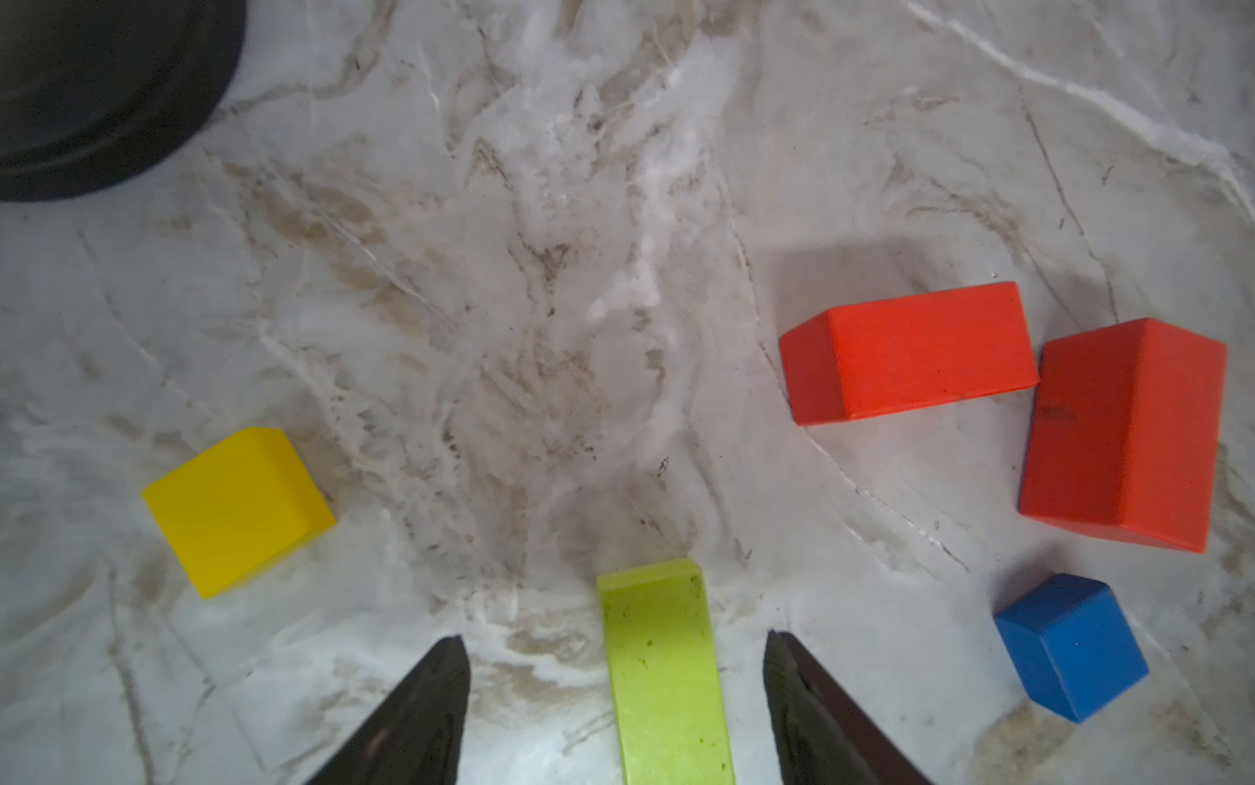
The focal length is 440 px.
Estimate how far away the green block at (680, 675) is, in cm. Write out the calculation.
True size ≈ 2.9 cm
Edge pixels: (612, 685), (717, 670)
Size in pixels = √((717 − 612)² + (685 − 670)²) = 106 px
Distance from the camera = focal length × true size / size in pixels = 440 × 2.9 / 106 = 12.0 cm
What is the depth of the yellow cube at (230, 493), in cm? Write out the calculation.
True size ≈ 3.2 cm
Edge pixels: (205, 451), (271, 563)
Size in pixels = √((271 − 205)² + (563 − 451)²) = 130 px
Distance from the camera = focal length × true size / size in pixels = 440 × 3.2 / 130 = 10.8 cm
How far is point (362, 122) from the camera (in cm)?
13.8
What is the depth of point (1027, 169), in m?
0.166
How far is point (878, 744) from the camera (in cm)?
6.5
